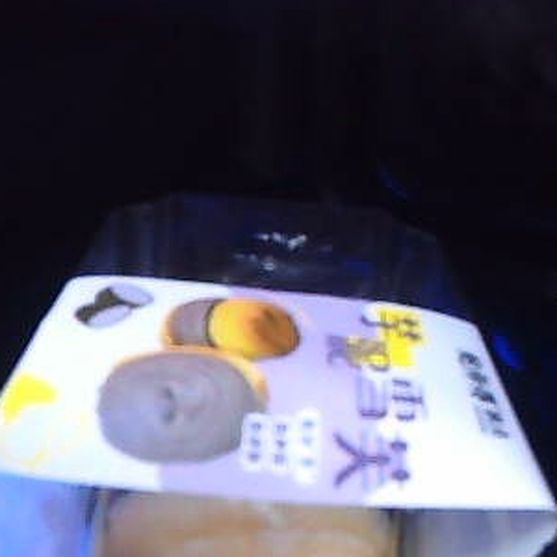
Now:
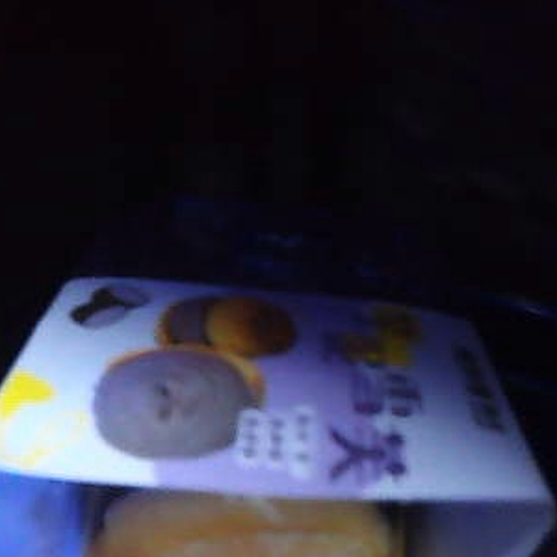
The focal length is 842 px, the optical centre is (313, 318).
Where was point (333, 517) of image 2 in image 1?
moved
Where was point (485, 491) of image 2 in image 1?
moved
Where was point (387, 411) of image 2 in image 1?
moved
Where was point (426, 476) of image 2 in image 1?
moved
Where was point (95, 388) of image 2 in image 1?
moved
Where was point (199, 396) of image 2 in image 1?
moved
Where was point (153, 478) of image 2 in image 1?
moved
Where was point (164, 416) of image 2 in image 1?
moved
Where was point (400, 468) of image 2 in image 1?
moved
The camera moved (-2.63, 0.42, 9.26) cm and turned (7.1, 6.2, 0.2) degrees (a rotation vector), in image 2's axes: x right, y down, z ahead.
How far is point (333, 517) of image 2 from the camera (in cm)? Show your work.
In image 1: it moved, so can't triangulate
Depth ≈ 8.5 cm
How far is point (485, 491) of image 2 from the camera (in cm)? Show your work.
In image 1: it moved, so can't triangulate
Depth ≈ 8.8 cm
